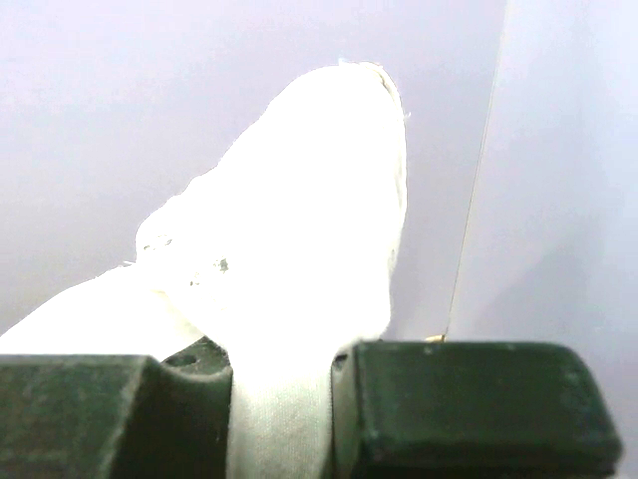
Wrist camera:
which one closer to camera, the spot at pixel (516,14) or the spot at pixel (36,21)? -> the spot at pixel (36,21)
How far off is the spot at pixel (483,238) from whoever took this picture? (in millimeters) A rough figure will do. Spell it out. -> five hundred eighty-three millimetres
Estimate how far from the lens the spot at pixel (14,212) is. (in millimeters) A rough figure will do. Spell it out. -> four hundred seventy-four millimetres
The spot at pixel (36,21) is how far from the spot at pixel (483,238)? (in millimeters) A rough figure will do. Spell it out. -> six hundred millimetres
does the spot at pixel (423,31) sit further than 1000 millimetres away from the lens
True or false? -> false
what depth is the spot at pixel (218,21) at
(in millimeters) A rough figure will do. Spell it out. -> four hundred fourteen millimetres
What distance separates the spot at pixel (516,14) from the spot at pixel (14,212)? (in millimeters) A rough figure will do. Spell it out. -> six hundred fifty millimetres
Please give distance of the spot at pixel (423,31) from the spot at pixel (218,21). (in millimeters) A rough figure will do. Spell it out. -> two hundred thirty-three millimetres
